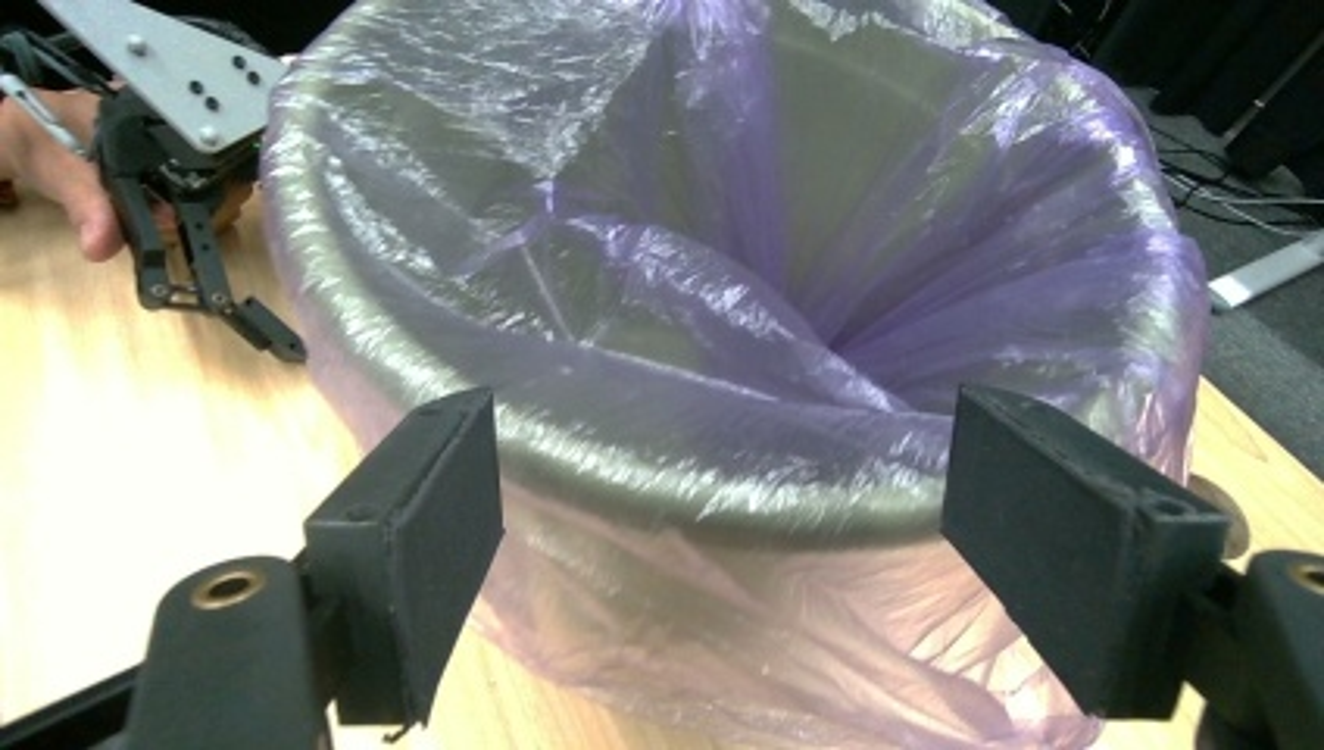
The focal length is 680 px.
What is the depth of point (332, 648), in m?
0.063
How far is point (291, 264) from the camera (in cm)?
12.9
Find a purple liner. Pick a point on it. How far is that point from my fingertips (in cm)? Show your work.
Where the fingertips would meet: at (714, 427), depth ≈ 11.2 cm
Purple liner: at (750, 298), depth ≈ 15.3 cm
Ahead = object depth - fingertip depth = 15.3 - 11.2 = 4.1 cm
Right of the fingertips ≈ 1.2 cm
Down from the fingertips ≈ -2.6 cm
Straight-line distance = √(ahead² + right² + down²) = √(4.1² + 1.2² + (-2.6)²) = 5.0 cm
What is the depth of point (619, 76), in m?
0.199
